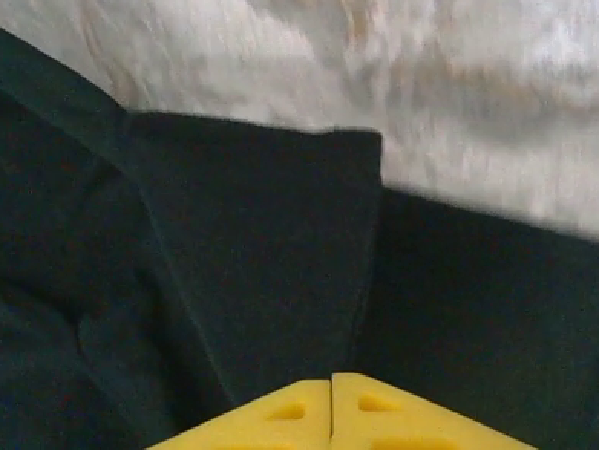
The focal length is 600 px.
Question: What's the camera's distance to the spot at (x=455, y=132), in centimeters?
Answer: Maybe 32.1 cm.

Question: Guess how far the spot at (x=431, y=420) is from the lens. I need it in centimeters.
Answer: The camera is 7.6 cm from the spot at (x=431, y=420).

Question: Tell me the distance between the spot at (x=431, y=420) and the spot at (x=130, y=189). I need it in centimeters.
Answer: Close to 30.7 cm.

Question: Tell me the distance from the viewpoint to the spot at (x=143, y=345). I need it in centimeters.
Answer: It's roughly 33.4 cm from the lens.

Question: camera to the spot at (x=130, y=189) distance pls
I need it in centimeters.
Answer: Looks like 35.6 cm.

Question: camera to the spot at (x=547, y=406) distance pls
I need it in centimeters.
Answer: It's 29.0 cm away.

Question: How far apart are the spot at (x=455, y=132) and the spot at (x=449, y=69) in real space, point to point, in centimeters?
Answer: Around 3.7 cm, point to point.

